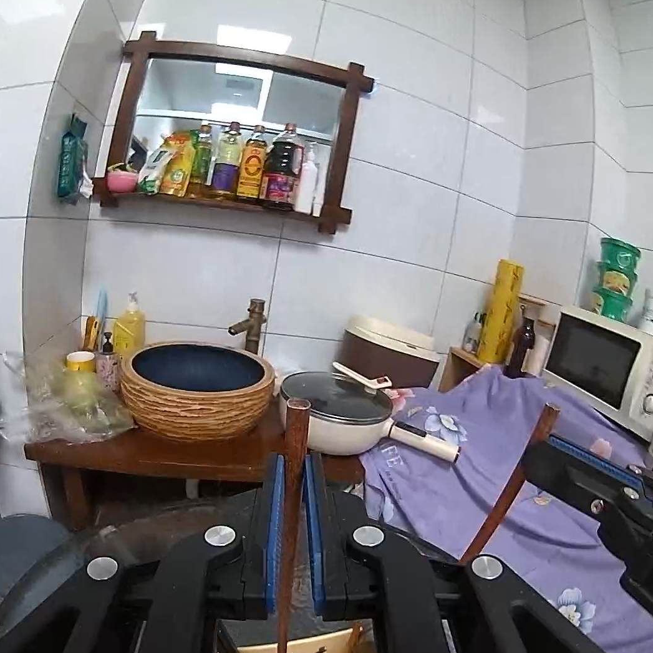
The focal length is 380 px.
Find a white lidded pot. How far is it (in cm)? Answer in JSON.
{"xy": [341, 421], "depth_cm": 83.2}
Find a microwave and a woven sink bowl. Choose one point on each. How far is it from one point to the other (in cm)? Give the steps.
Microwave: pixel (609, 362), depth ~ 77.8 cm
Woven sink bowl: pixel (198, 396), depth ~ 76.7 cm
Offset across the image ~ 105.0 cm
Depth offset = 77.8 - 76.7 = 1.1 cm
Total distance = sqrt(offset across the image**2 + depth offset**2) = sqrt(105.0**2 + 1.1**2) = 105.0 cm
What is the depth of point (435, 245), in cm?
123.0
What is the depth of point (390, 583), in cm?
6.2
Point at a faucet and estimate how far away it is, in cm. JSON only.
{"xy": [254, 322], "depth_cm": 108.8}
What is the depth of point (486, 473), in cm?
82.5
